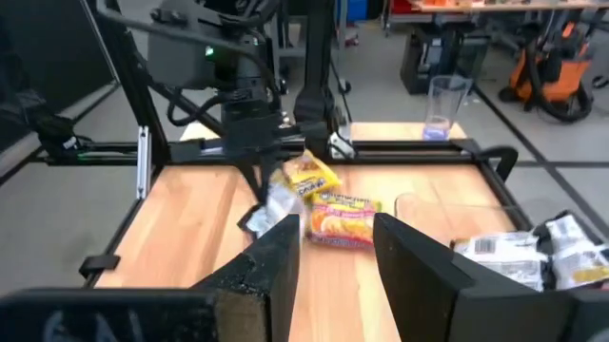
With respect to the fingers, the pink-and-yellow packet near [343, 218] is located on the right.
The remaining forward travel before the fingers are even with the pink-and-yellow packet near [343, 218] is 15 inches.
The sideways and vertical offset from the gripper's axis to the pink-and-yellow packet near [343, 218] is 2 inches to the right and 8 inches down.
